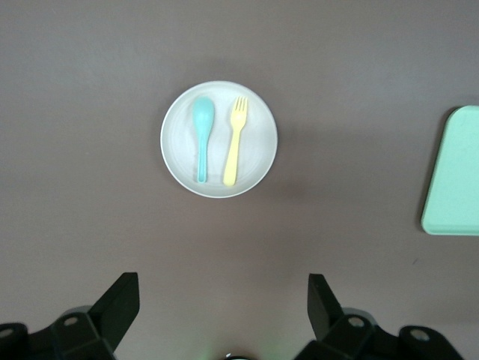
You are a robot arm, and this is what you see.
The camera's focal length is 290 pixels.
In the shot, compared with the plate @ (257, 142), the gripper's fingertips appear lower.
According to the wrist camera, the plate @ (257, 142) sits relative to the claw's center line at 4 inches up.
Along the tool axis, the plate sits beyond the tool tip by 14 inches.
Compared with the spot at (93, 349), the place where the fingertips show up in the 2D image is higher.
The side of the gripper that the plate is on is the right.
